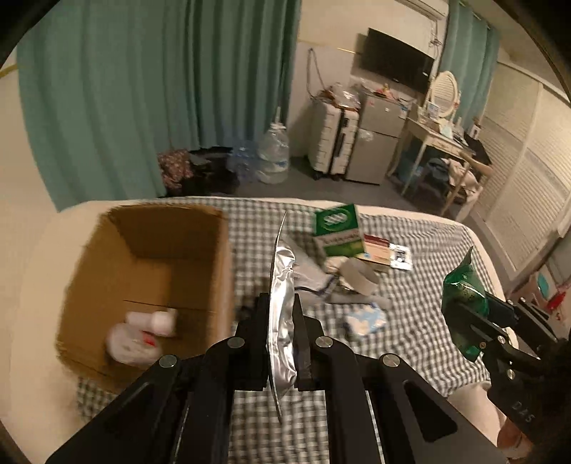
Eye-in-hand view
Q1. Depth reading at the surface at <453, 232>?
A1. 1.7 ft

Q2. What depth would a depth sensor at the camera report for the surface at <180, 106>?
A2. 4.7 ft

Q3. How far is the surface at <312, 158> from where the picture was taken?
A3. 5.7 ft

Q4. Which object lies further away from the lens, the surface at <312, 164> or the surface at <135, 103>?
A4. The surface at <312, 164>

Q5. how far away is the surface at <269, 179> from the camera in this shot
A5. 5.2 ft

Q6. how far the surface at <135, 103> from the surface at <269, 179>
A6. 3.5 ft

